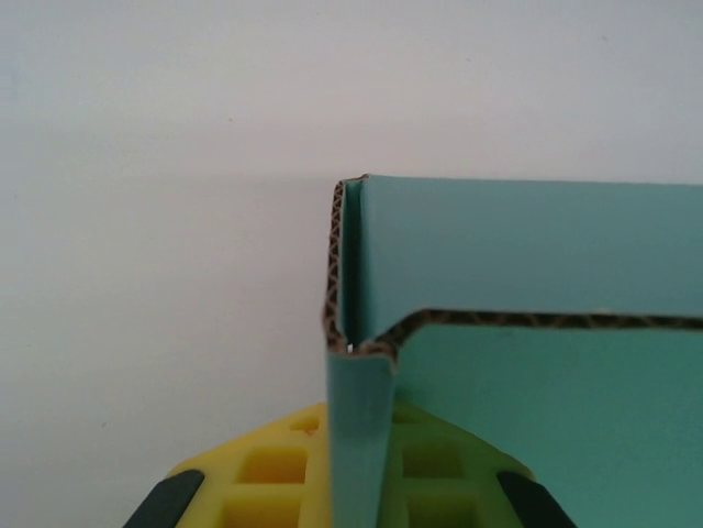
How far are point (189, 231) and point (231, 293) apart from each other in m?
0.047

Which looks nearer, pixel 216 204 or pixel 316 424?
pixel 316 424

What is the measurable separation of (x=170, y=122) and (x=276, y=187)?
0.089 m

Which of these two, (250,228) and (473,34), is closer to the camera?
(250,228)

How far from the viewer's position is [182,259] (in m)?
0.236

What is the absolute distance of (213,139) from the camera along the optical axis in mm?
279

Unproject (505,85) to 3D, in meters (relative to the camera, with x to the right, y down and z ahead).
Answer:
(0.121, -0.137, 0.328)

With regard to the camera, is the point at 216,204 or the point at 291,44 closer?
the point at 216,204

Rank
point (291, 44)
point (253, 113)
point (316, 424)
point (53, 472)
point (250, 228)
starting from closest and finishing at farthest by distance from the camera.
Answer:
point (316, 424) → point (53, 472) → point (250, 228) → point (253, 113) → point (291, 44)

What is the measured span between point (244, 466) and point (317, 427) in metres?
0.017

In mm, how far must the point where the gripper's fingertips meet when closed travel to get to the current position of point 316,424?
14

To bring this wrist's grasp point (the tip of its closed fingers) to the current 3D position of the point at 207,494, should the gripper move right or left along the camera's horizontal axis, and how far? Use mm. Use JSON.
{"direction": "left", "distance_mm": 21}

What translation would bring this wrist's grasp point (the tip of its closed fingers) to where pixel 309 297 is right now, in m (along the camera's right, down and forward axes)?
(-0.022, -0.017, 0.137)

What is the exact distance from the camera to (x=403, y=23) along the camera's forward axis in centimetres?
35.7

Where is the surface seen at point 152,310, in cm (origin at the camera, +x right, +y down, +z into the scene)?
(-10.0, 2.4, 22.0)

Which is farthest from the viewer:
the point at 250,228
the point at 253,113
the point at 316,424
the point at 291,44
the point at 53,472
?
the point at 291,44

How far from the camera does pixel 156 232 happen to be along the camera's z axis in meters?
0.243

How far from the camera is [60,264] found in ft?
0.751

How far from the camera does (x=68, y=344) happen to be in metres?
0.209

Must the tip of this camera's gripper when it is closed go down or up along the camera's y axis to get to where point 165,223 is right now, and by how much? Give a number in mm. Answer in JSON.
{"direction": "up", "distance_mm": 58}

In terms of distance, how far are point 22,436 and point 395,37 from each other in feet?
1.162

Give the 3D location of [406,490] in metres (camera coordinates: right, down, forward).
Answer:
(0.008, 0.031, 0.059)

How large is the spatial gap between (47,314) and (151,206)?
7.8 centimetres

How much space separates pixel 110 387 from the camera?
0.657 ft

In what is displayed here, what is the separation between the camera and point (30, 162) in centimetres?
26.0

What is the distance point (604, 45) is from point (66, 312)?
444 mm

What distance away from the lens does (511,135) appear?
302 mm
